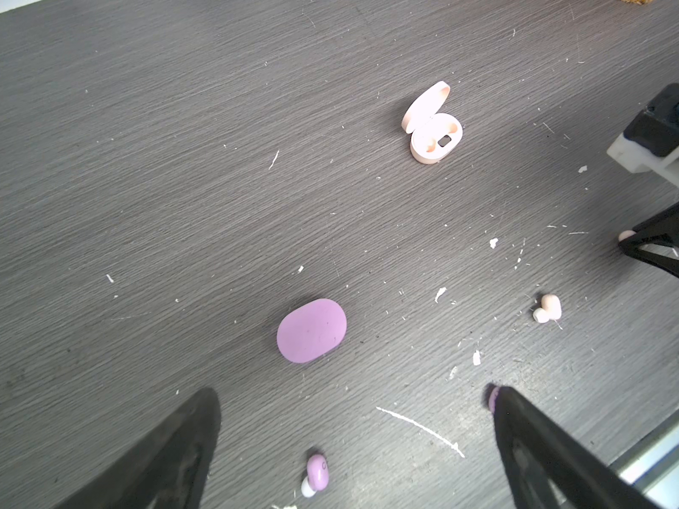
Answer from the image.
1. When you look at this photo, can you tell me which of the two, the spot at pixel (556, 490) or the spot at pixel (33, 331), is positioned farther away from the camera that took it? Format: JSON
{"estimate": "spot at pixel (33, 331)"}
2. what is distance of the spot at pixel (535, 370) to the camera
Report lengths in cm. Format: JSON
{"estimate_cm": 24.9}
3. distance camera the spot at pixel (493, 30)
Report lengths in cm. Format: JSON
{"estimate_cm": 34.9}
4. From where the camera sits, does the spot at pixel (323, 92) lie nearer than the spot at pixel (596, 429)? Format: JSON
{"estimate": false}
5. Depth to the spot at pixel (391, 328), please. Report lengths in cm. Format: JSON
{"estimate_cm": 26.1}
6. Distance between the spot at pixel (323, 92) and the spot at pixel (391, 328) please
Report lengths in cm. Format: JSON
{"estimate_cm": 25.9}
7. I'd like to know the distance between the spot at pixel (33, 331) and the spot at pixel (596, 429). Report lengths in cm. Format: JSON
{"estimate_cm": 49.6}
